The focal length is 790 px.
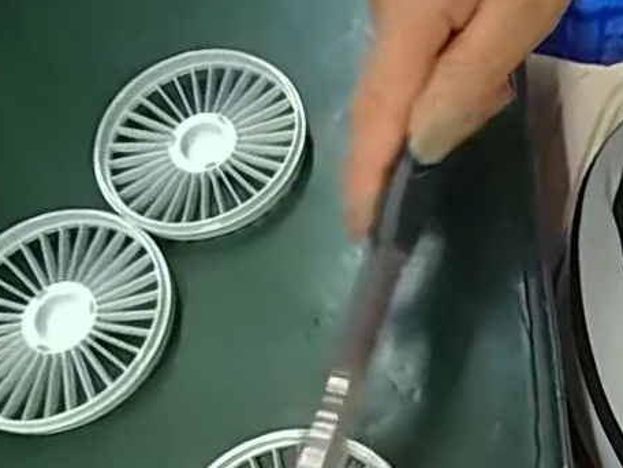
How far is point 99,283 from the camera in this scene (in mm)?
327

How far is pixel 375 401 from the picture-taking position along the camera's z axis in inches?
11.71

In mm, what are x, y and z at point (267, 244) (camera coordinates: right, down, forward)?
(-17, 4, 336)

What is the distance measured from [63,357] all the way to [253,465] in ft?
0.284

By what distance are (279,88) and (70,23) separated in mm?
156

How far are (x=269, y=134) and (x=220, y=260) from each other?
5.8 cm

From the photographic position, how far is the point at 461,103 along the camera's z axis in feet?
0.809

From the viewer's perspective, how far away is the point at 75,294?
1.075ft

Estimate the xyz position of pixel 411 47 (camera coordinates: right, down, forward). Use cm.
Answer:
(3.1, -5.7, 24.2)

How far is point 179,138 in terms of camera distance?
351mm

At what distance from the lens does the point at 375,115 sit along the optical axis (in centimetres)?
24.8

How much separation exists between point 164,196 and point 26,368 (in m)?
0.085

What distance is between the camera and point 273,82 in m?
0.354

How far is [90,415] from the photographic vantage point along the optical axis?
30.0 cm

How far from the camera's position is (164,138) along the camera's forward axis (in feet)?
1.160

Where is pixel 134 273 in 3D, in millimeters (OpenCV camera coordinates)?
(-68, 16, 327)

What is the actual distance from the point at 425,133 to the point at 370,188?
25 millimetres

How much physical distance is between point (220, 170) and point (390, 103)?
4.61 inches
